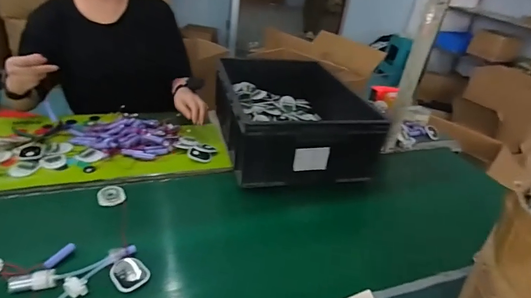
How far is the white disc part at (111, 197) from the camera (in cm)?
74.4
